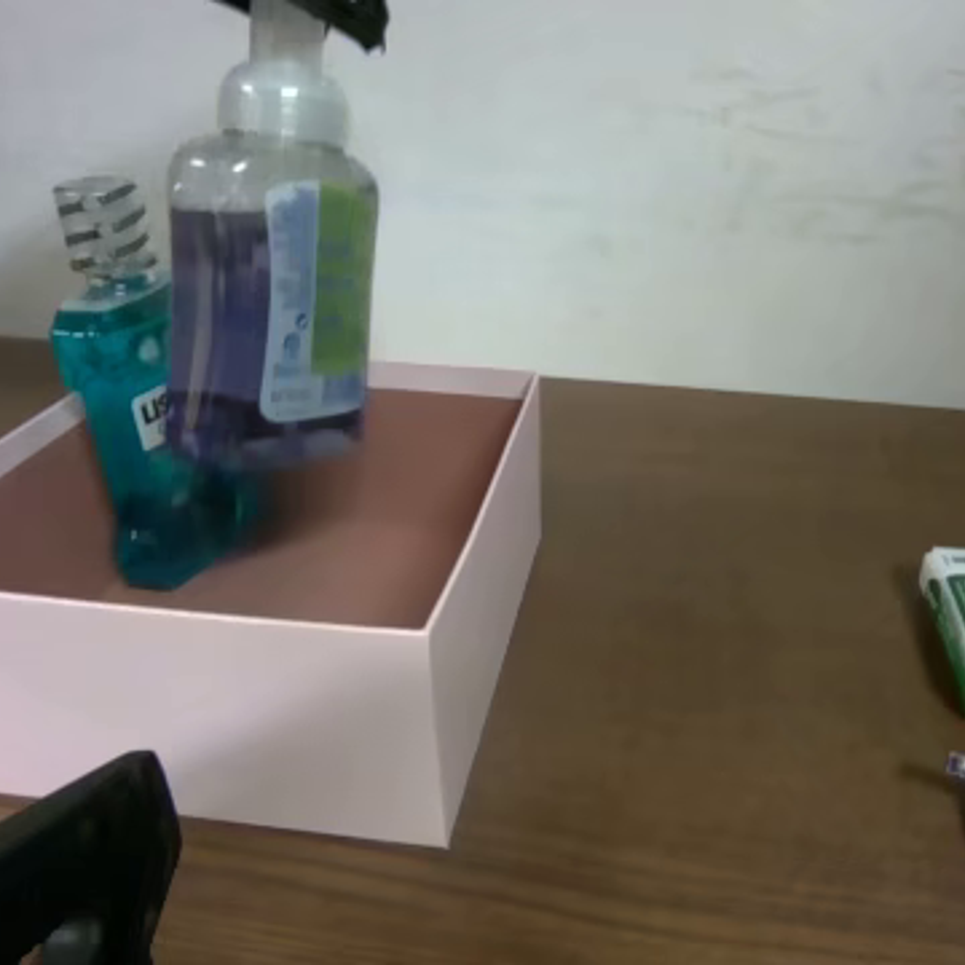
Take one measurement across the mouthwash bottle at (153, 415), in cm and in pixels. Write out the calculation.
Actual size ≈ 17.2 cm
Opposite edges: (84, 177), (198, 568)
Apparent size = √((198 − 84)² + (568 − 177)²) = 407 px
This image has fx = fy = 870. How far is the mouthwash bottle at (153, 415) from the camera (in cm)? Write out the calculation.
Distance = focal length × actual size ÷ apparent size = 870 × 17.2 ÷ 407 = 36.8 cm
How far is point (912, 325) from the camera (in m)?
0.587
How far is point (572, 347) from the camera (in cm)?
62.9
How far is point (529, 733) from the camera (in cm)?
33.4
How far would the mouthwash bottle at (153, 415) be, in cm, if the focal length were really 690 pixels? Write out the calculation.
Distance = focal length × actual size ÷ apparent size = 690 × 17.2 ÷ 407 = 29.2 cm
